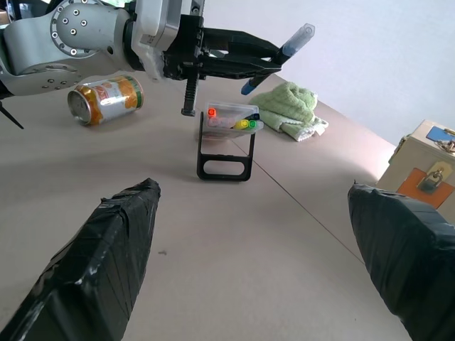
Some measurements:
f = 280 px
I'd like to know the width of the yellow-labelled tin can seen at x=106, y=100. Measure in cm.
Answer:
roughly 5.9 cm
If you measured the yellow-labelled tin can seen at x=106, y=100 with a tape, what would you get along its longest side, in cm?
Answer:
roughly 11.4 cm
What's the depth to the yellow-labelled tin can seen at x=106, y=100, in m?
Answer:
roughly 0.416 m
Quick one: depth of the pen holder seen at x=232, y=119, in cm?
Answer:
roughly 34.9 cm
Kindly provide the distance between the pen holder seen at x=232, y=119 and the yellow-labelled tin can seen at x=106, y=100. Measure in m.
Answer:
roughly 0.202 m
